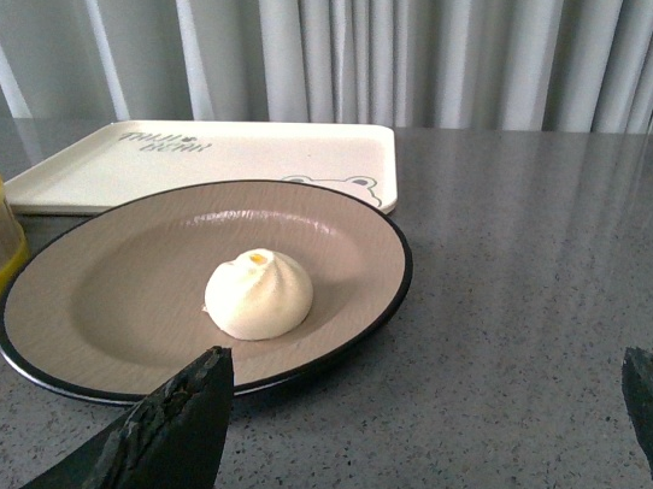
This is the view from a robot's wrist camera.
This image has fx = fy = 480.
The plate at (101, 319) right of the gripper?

no

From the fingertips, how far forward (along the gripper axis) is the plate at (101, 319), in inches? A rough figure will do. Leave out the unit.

5

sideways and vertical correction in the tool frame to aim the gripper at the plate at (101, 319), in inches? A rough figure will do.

left: 6, down: 4

